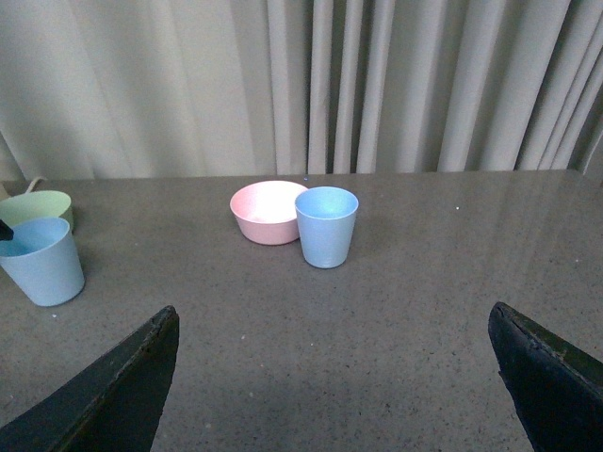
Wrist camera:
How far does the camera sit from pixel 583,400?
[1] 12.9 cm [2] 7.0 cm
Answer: 2
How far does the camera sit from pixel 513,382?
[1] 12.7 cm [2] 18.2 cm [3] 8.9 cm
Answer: 3
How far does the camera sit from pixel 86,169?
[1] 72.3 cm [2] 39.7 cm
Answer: 1
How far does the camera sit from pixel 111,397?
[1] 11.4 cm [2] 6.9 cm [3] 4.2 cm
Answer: 2
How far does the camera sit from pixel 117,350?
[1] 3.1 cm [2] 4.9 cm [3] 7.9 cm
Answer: 3
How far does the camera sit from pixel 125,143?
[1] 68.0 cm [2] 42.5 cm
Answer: 1
